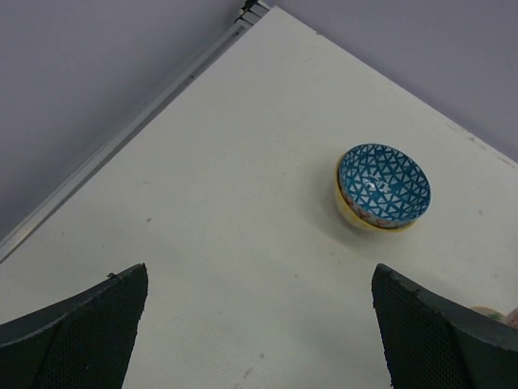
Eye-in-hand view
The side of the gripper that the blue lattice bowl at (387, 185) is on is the right.
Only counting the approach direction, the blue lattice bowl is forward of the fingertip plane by 0.295 m.
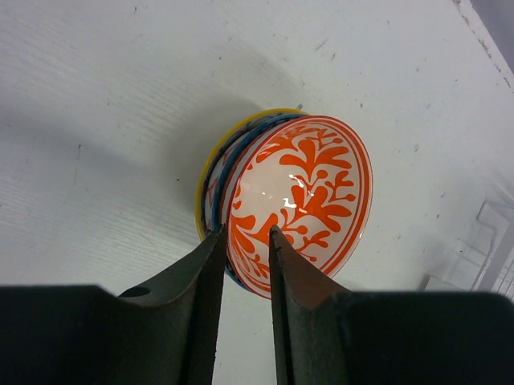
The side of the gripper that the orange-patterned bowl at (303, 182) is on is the right.
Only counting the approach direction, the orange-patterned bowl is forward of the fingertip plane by 0.080 m.
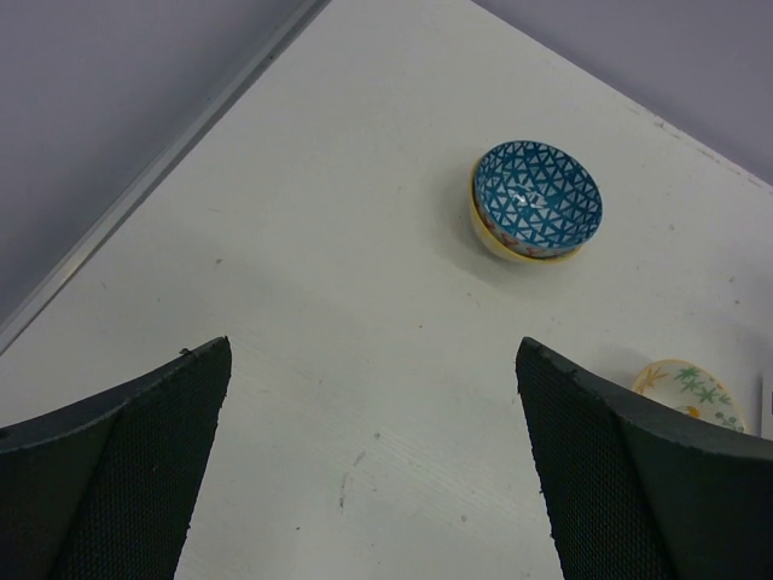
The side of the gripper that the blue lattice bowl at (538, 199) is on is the right.
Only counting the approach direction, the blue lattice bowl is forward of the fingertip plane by 0.296 m.
